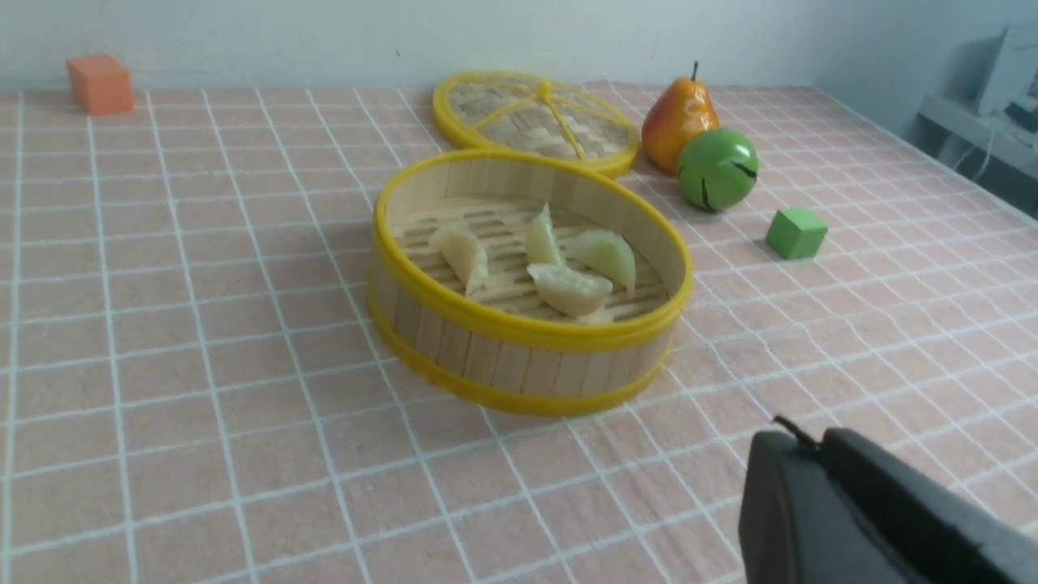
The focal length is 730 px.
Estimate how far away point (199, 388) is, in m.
0.42
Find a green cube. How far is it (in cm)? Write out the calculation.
Location: (798, 229)
Endpoints: (783, 258), (808, 209)
Span in pixels = sqrt((808 - 783)**2 + (258 - 209)**2) = 55 px
Real span ~ 5.2 cm
Depth = focal length * real span / span in pixels = 730 * 5.2 / 55 = 69.0 cm
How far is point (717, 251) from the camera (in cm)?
67.5
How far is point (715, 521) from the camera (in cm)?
43.1
